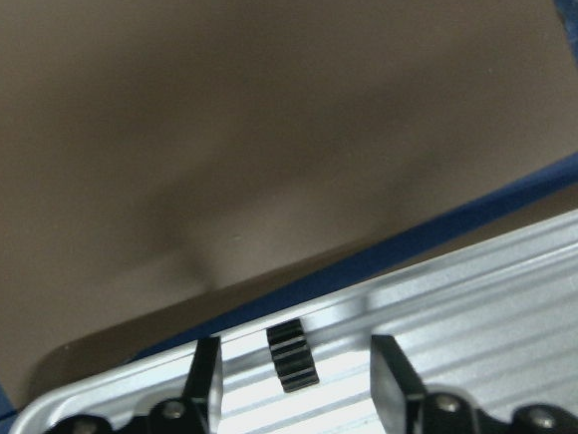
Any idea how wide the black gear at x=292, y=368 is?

It measures about 1.3 cm.

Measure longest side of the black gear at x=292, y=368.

About 2.1 cm.

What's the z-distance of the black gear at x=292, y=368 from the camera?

It's 15.0 cm away.

